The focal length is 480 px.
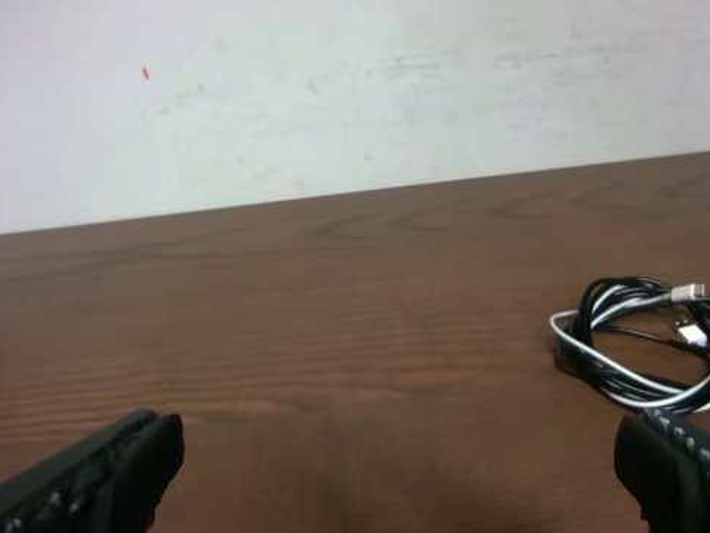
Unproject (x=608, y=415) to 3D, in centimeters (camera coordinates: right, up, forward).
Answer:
(15.4, -9.1, 27.7)

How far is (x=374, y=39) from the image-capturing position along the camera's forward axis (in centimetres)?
52.6

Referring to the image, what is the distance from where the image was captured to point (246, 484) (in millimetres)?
280

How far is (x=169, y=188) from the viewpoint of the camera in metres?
0.612

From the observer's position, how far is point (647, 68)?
540mm

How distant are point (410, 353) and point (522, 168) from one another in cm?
36.1

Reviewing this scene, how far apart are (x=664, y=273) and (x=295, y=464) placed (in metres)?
0.333

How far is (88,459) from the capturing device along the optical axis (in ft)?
0.253

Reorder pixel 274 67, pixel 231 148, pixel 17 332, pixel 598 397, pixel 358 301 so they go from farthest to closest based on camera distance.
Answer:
pixel 231 148 > pixel 274 67 > pixel 17 332 > pixel 358 301 > pixel 598 397

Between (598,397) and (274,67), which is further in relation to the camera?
(274,67)

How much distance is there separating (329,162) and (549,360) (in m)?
0.373

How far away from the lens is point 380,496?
0.259m

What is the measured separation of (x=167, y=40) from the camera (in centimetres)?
52.8

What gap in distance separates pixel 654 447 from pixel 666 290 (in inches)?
11.73

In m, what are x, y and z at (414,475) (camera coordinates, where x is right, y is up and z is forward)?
(0.034, -0.117, 0.266)

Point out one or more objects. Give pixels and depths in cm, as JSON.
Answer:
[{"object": "plain off-white wall", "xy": [370, 89], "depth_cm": 55.2}]

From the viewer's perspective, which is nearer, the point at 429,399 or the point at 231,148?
the point at 429,399

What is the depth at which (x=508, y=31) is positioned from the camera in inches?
20.52
